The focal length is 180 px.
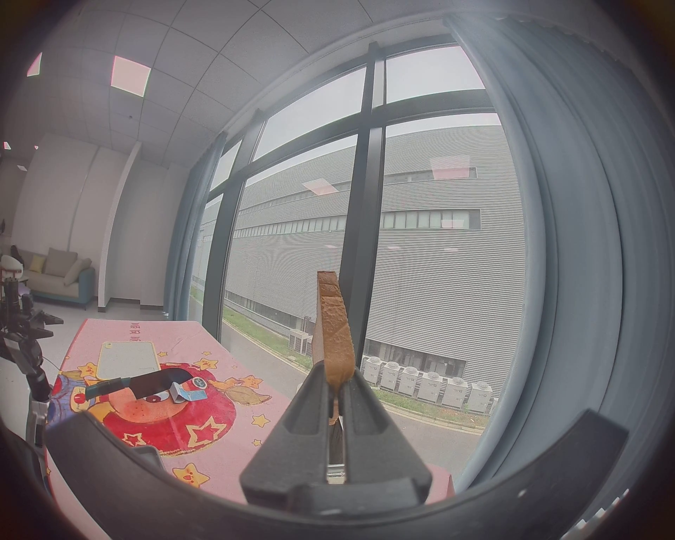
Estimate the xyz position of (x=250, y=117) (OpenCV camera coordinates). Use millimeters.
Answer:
(-1039, -1825, 1680)

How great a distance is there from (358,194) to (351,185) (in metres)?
0.06

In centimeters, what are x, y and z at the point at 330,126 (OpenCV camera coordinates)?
(-3.9, -87.7, 94.8)

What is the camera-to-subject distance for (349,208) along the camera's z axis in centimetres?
71.1

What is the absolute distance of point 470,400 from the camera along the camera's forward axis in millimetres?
451

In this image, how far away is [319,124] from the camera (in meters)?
1.09

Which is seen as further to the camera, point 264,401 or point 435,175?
point 435,175

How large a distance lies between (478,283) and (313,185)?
38.02 inches

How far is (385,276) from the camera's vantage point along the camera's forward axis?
69.8 cm

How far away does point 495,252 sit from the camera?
0.48 meters

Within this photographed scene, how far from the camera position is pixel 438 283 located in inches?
22.82

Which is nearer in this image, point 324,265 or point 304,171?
point 324,265

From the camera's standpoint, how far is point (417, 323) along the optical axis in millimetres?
603

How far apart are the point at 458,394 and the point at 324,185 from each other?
3.735 ft

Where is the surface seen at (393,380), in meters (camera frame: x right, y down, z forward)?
(0.216, 0.421, 0.607)

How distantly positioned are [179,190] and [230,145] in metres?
1.47

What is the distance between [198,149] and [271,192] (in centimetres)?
234.6

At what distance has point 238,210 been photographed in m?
1.60

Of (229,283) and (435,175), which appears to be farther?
(229,283)

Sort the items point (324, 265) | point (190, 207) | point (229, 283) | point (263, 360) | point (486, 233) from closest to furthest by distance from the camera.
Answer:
point (486, 233), point (324, 265), point (263, 360), point (229, 283), point (190, 207)

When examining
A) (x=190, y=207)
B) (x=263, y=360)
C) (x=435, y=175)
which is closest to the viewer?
(x=435, y=175)

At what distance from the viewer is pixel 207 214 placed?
1980mm

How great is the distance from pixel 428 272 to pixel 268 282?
3.072 feet
